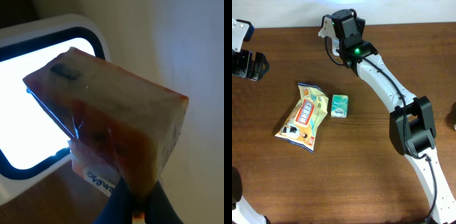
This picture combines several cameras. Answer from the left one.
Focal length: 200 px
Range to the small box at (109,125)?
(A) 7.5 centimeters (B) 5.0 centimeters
(A)
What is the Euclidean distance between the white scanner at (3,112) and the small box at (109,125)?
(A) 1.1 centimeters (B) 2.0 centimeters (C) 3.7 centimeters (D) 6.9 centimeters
(D)
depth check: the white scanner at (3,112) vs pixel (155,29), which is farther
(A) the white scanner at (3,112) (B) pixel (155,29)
(B)
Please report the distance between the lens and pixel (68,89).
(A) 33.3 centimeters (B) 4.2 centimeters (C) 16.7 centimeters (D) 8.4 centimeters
(D)
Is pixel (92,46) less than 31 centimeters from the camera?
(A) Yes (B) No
(A)
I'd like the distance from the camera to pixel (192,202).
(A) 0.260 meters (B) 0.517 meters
(A)
